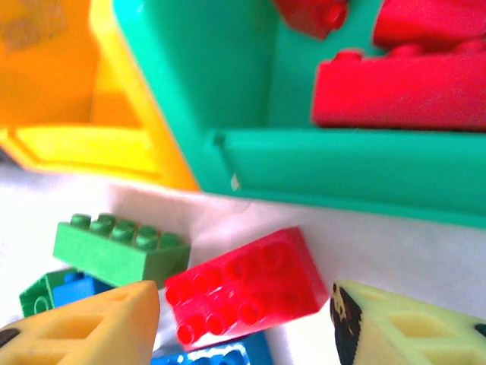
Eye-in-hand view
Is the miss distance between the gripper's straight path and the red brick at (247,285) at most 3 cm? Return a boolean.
true

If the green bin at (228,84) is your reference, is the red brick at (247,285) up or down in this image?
down

